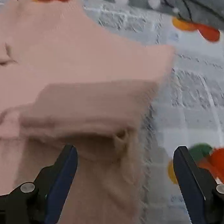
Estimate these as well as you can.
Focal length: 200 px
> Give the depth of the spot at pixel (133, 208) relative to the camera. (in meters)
The camera is 0.126 meters from the spot at pixel (133, 208).
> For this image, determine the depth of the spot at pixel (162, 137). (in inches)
7.2 inches, roughly.
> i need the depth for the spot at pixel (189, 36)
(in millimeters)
Depth: 266 millimeters.
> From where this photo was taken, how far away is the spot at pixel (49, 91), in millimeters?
183 millimeters, roughly.
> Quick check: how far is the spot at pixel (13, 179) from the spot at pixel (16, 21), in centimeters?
That's roughly 24.7 centimeters.
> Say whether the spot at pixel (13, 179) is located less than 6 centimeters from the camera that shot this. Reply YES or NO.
NO
